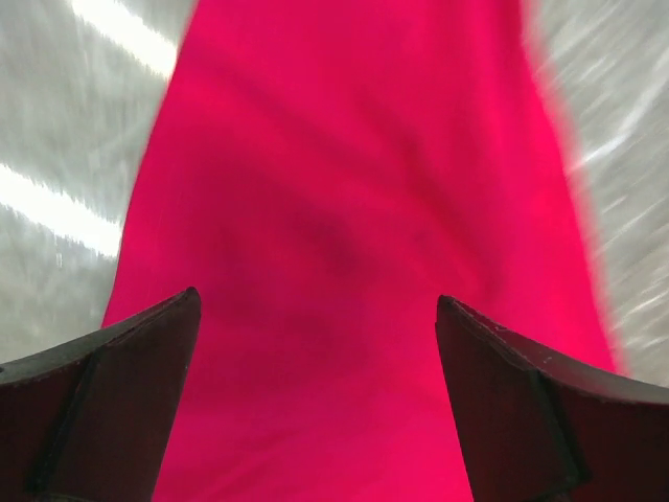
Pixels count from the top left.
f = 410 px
[request] What's the z-distance of the surface at (480,461) from the camera?
[reply] ~104 millimetres
[request] nearer the camera? the surface at (331,166) or the surface at (144,31)
[reply] the surface at (144,31)
[request] the depth at the surface at (266,460)?
[reply] ~251 millimetres
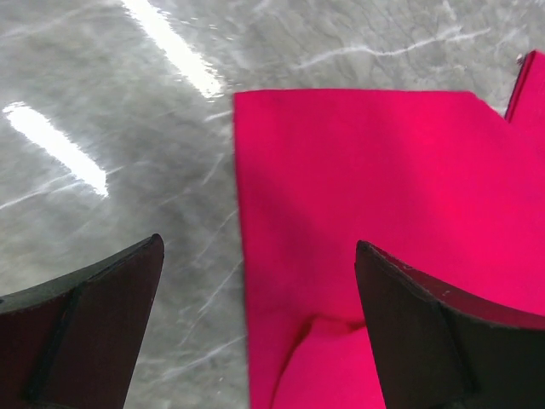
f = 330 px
[request] What's the z-distance of the surface at (59,195) from the camera?
[reply] ~165 millimetres
[request] nearer the camera? the surface at (458,30) or the surface at (392,378)
[reply] the surface at (392,378)
[request] the depth at the surface at (64,271)?
[reply] ~175 millimetres
